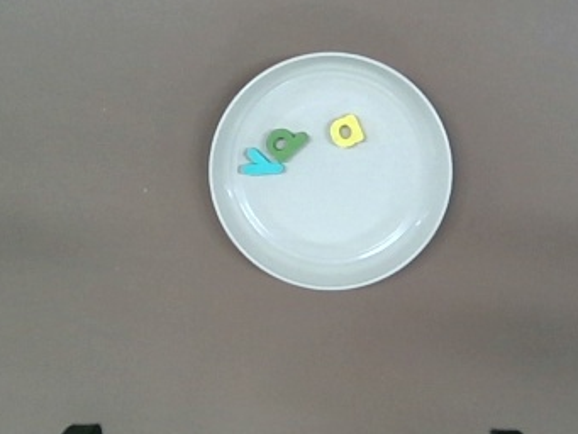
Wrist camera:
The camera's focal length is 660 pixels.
the point at [246, 389] camera range: 62 centimeters
sensor-to-point at [568, 243] distance: 55 centimeters
point-to-point distance the point at [43, 156]–the point at [139, 251]: 11 centimeters
the point at [312, 72] distance from viewpoint: 52 centimeters
camera range to the point at [139, 251]: 59 centimeters
